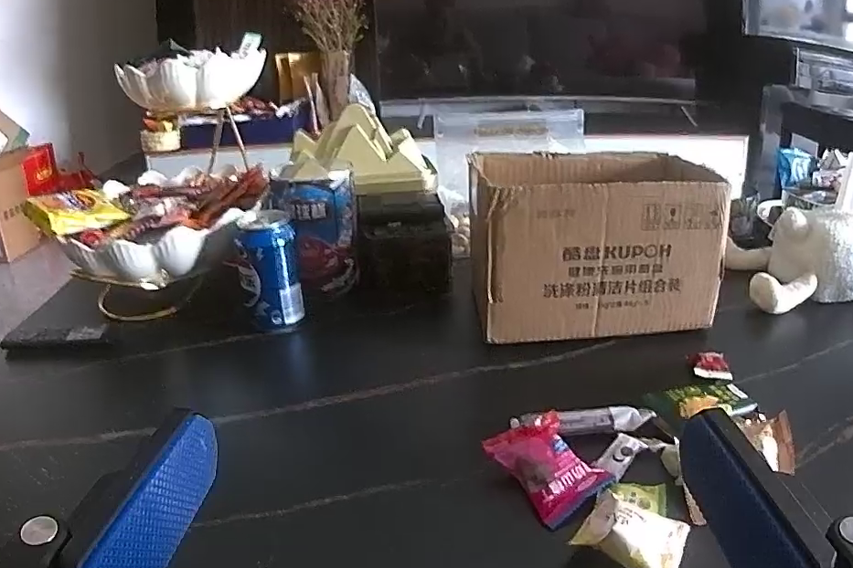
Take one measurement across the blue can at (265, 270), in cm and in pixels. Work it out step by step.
Actual size ~ 5.7 cm
Opposite edges: (239, 274), (297, 266)
Size in the image = sqrt((297 - 239)**2 + (274 - 266)**2) = 59 px
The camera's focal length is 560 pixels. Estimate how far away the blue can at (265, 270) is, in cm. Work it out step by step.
Depth = focal length * actual size / size in the image = 560 * 5.7 / 59 = 54.1 cm
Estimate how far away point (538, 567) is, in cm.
29.0
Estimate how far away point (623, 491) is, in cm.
32.6
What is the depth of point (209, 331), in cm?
55.1
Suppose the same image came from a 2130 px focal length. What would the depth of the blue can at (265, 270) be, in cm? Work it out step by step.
Depth = focal length * actual size / size in the image = 2130 * 5.7 / 59 = 205.8 cm
